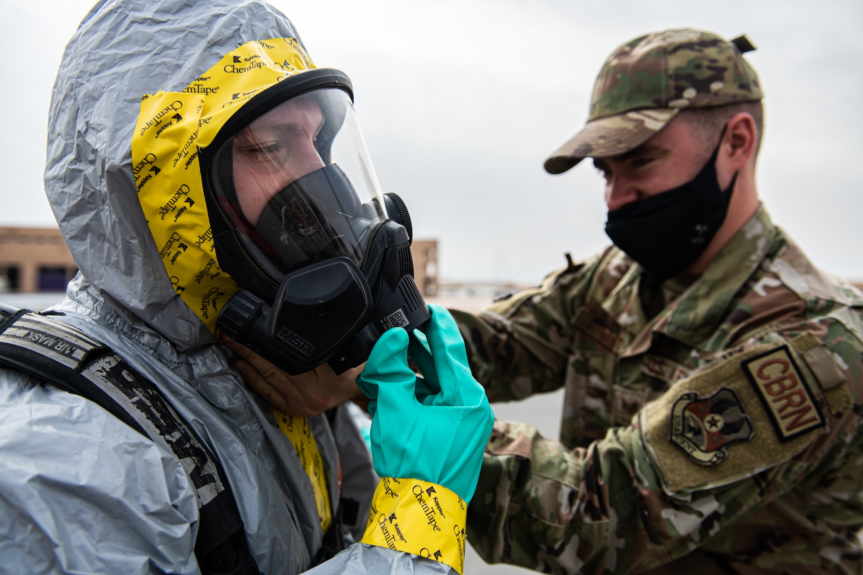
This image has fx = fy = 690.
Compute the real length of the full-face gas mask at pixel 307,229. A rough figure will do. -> Approximately 8 inches.
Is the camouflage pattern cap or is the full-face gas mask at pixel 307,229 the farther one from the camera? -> The camouflage pattern cap.
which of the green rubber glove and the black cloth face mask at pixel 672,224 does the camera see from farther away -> The black cloth face mask.
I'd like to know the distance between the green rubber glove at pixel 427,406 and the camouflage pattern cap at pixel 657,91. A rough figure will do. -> Approximately 20 inches.
